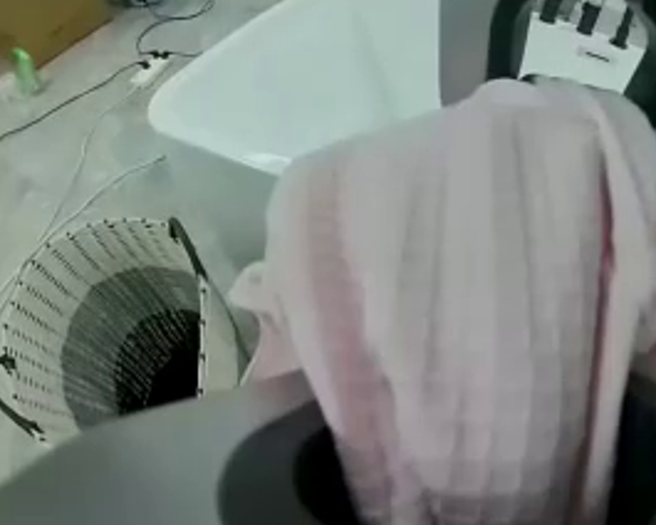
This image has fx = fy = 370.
Depth to the spot at pixel 204,16, please.
Answer:
roughly 1874 mm
distance camera the spot at pixel 409,28
Answer:
roughly 876 mm
What's the camera's distance to the spot at pixel 209,243?
Answer:
roughly 1137 mm
depth of the spot at pixel 278,38
Answer:
roughly 745 mm
